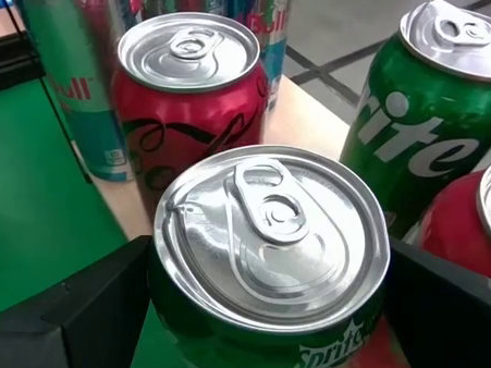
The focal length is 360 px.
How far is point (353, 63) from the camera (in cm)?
183.5
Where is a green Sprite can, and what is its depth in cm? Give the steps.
Location: (269, 261)
Edge pixels: (149, 268), (387, 268)
Size in the image = 387 - 149 = 238 px
Physical size ≈ 5.7 cm
Distance from the camera = focal length × physical size / size in the image = 360 × 5.7 / 238 = 8.6 cm
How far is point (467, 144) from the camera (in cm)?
15.1
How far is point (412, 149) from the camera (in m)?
0.160
